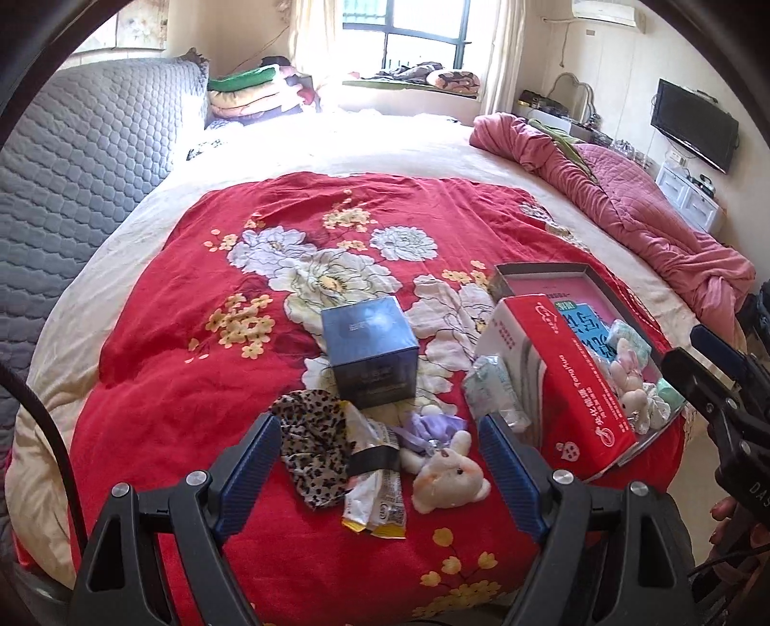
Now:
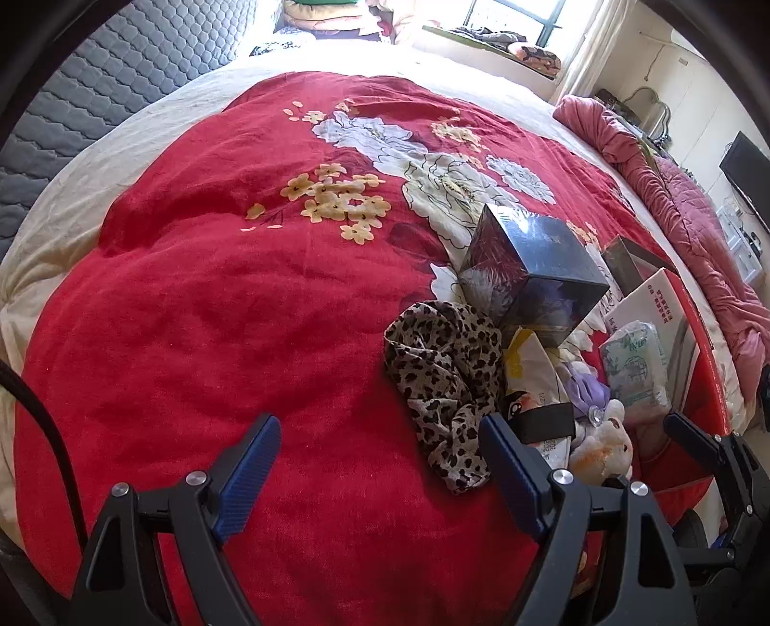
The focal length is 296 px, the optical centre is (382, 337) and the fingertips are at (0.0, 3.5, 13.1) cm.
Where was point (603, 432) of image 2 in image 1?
[432, 461]
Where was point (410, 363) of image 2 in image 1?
[277, 434]
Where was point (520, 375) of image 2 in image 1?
[350, 431]
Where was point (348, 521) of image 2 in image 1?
[253, 529]
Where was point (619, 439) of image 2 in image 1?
[447, 465]
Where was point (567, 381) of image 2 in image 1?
[408, 425]
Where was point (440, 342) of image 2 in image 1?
[298, 418]
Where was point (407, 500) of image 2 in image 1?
[285, 515]
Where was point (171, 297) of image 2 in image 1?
[151, 414]
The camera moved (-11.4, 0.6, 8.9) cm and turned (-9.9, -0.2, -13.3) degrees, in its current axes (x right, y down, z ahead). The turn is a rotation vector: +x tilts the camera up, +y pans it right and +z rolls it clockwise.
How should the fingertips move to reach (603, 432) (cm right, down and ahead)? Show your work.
Same point in image 1: (432, 461)
Lens distortion: too large to triangulate
Depth ≈ 13.6 cm
Right of the camera ≈ 13.5 cm
Down from the camera ≈ 5.8 cm
From the fingertips = (right, down, depth) - fingertips = (13.5, 5.8, 13.6) - (0.0, 3.5, 13.1) = (13.5, 2.3, 0.5) cm
Between the fingers? no
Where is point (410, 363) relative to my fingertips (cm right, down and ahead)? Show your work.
Same point in image 1: (277, 434)
Lens distortion: too large to triangulate
Depth ≈ 15.1 cm
Right of the camera = (x - centre x) × depth / focal length = (410 - 382) × 15.1 / 296 = 1.4 cm
Down from the camera = (y - centre y) × depth / focal length = (363 - 337) × 15.1 / 296 = 1.3 cm
From the fingertips = (right, down, depth) - fingertips = (1.4, 1.3, 15.1) - (0.0, 3.5, 13.1) = (1.4, -2.2, 2.0) cm
Between the fingers? no
